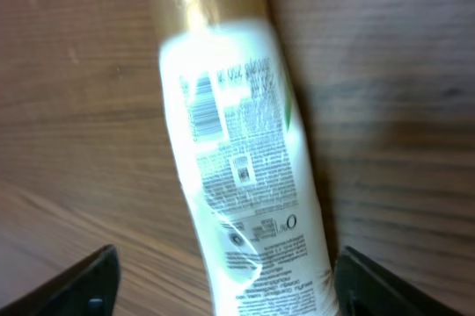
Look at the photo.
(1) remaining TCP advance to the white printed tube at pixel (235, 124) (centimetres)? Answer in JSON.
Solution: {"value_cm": 4}
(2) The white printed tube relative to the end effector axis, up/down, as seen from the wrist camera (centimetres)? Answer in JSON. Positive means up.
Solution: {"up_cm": 4}
